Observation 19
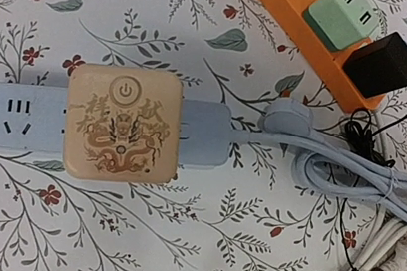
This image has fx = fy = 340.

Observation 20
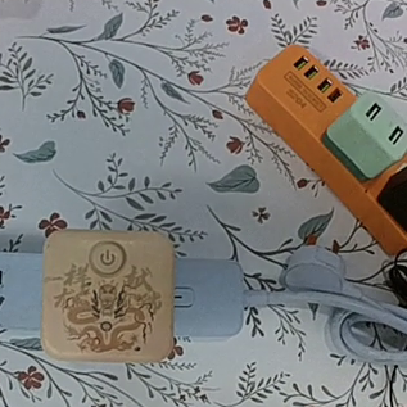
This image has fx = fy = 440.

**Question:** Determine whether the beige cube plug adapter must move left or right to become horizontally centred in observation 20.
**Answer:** right

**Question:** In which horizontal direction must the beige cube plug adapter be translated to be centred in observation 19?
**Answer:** right

